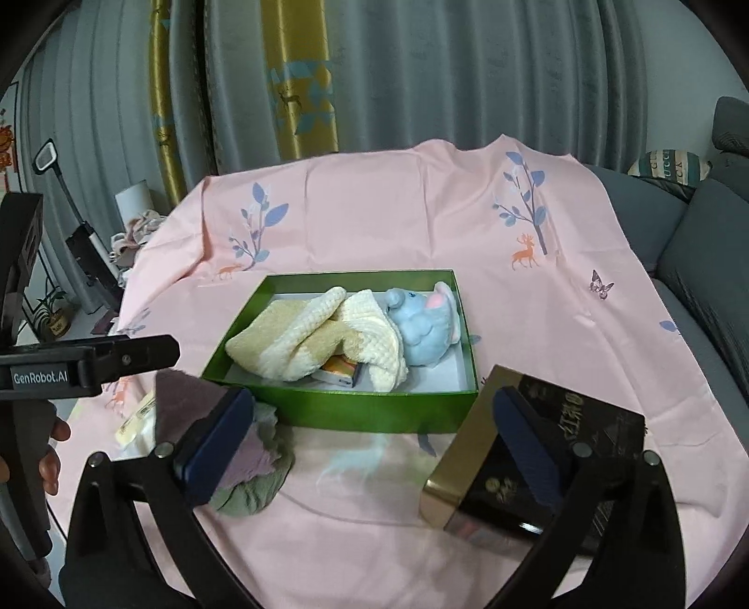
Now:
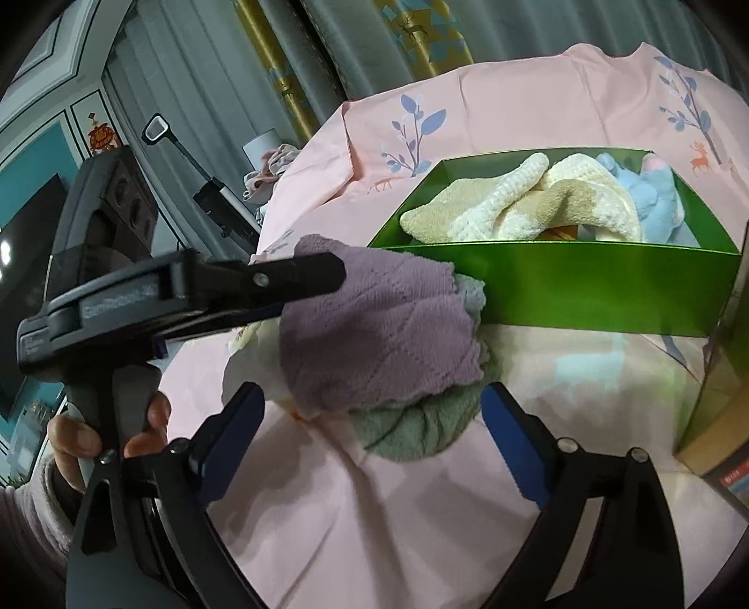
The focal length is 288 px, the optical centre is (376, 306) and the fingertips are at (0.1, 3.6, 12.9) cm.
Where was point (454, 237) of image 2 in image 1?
[259, 367]
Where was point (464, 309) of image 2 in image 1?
[257, 432]
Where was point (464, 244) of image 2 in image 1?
[261, 383]
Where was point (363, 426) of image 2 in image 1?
[211, 498]
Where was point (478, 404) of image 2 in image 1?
[280, 482]
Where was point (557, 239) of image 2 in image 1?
[336, 370]
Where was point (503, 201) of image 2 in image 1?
[296, 341]
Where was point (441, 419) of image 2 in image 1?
[256, 493]
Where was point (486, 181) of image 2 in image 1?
[296, 305]
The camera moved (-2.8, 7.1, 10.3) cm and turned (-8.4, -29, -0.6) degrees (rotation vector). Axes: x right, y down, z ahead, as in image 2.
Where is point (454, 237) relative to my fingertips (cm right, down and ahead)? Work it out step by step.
In image 1: (259, 367)
Lens distortion: too large to triangulate
Depth ≈ 20.6 cm
Right of the camera ≈ 5.8 cm
Down from the camera ≈ -5.2 cm
From the fingertips = (right, down, depth) - fingertips = (5.8, -5.2, 20.6) - (0.1, 3.6, 12.9) = (5.7, -8.8, 7.7) cm
If I closed now, would that point be between the fingertips? no
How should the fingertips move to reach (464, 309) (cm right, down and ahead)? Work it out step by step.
In image 1: (257, 432)
Lens distortion: too large to triangulate
Depth ≈ 13.8 cm
Right of the camera = (x - centre x) * depth / focal length = (464 - 376) * 13.8 / 288 = 4.2 cm
Down from the camera = (y - centre y) * depth / focal length = (309 - 306) * 13.8 / 288 = 0.1 cm
From the fingertips = (right, down, depth) - fingertips = (4.2, 0.1, 13.8) - (0.1, 3.6, 12.9) = (4.1, -3.5, 0.9) cm
If I closed now, would that point be between the fingertips? no
